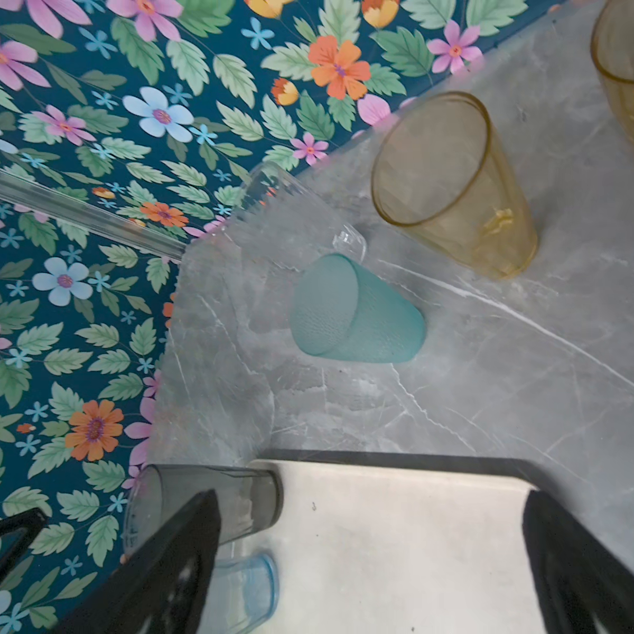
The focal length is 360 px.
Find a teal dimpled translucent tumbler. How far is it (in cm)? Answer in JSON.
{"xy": [353, 320], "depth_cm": 25.8}
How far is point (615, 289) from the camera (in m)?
0.258
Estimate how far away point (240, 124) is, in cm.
52.1
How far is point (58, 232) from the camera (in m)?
0.699
